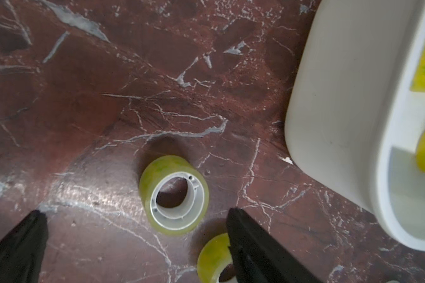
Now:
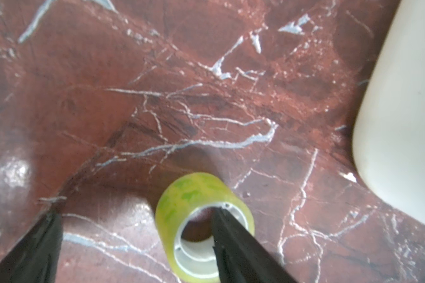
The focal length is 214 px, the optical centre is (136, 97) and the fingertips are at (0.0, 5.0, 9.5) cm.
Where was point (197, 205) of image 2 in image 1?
[166, 175]
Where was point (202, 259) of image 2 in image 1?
[174, 217]
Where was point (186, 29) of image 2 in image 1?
[157, 53]
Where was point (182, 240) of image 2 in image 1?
[157, 204]
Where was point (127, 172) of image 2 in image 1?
[118, 154]
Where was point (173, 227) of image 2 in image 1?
[149, 192]
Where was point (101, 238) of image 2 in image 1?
[98, 204]
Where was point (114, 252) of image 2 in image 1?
[108, 215]
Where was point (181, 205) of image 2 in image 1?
[155, 175]
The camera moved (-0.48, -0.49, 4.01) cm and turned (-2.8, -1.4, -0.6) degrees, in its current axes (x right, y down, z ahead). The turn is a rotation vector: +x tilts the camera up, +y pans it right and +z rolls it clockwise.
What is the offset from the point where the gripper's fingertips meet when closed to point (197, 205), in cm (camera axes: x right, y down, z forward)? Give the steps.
Match in image 1: (166, 175)
Lens distortion: small
Corrected for the turn = (166, 175) rotated by (2.8, 1.4, 0.6) degrees = (170, 164)
Parallax in y = 164 - 205 = -41 px
Pixels from centre = 164 - 97 = 67 px
Depth = (focal length × move down - pixels from centre × move ahead) / parallax = (214 × (-0.49) - 67 × 4.01) / (-41) = (-104.86 - 268.67) / (-41) = -373.53 / (-41) = 9.1 cm
Right of the camera ≈ 2.6 cm
Down from the camera ≈ 4.3 cm
From the fingertips = (right, down, depth) - fingertips = (2.6, 4.3, 9.1) - (0.0, 5.0, 9.5) = (2.6, -0.7, -0.4) cm
Would the fingertips close on that exact spot? maybe
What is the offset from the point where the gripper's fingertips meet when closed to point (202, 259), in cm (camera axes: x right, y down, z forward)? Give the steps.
Match in image 1: (174, 217)
Lens distortion: small
Corrected for the turn = (174, 217) rotated by (2.8, 1.4, 0.6) degrees = (177, 205)
Parallax in y = 205 - 259 = -54 px
Pixels from centre = 205 - 97 = 108 px
Depth = (focal length × move down - pixels from centre × move ahead) / parallax = (214 × (-0.49) - 108 × 4.01) / (-54) = (-104.86 - 433.08) / (-54) = -537.94 / (-54) = 10.0 cm
Right of the camera ≈ 3.0 cm
Down from the camera ≈ 7.1 cm
From the fingertips = (right, down, depth) - fingertips = (3.0, 7.1, 10.0) - (0.0, 5.0, 9.5) = (3.0, 2.1, 0.5) cm
Would the fingertips close on that exact spot? no
